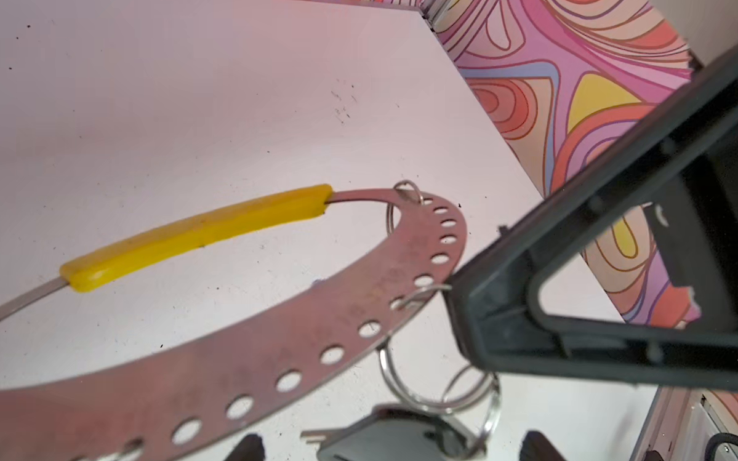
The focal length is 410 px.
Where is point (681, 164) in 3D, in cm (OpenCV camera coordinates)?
(5.6, -1.1, 7.0)

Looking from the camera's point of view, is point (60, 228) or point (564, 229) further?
point (60, 228)

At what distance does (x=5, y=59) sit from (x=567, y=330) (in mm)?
446

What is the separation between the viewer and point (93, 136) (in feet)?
1.151

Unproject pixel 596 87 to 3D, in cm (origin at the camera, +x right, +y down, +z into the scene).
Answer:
(36.7, -21.4, 63.9)

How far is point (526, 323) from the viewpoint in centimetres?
7.3

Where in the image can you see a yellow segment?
(196, 237)

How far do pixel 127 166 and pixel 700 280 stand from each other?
0.384 m

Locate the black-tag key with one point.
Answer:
[394,452]

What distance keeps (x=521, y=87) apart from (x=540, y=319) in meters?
0.748

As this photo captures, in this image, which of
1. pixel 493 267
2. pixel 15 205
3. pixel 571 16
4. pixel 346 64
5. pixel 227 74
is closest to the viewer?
pixel 493 267

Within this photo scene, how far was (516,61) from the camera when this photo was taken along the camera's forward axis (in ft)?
2.375

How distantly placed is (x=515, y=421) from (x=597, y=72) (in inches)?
20.23

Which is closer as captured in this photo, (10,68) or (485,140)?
(10,68)

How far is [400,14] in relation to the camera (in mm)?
709

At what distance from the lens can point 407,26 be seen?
703mm

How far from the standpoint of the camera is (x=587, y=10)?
0.620 m

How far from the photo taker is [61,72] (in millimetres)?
363

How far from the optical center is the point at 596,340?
0.237 ft
